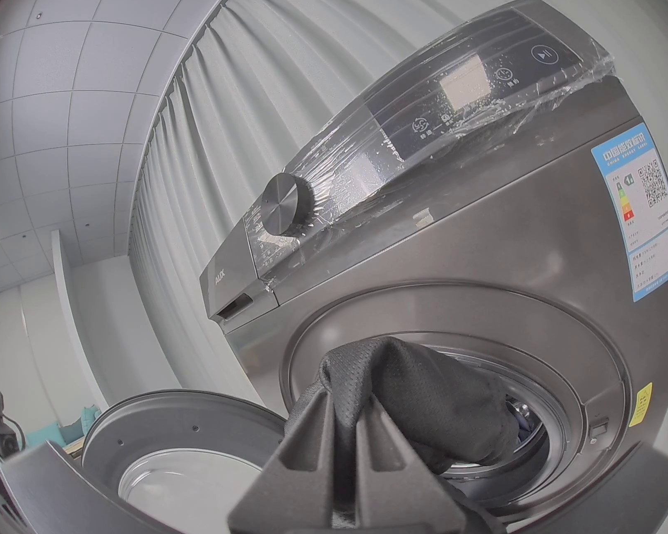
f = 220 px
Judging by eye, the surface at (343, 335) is 22 centimeters from the camera.
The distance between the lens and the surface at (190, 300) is 164 centimeters.
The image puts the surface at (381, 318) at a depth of 19 centimeters.
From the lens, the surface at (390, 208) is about 15 centimeters away.
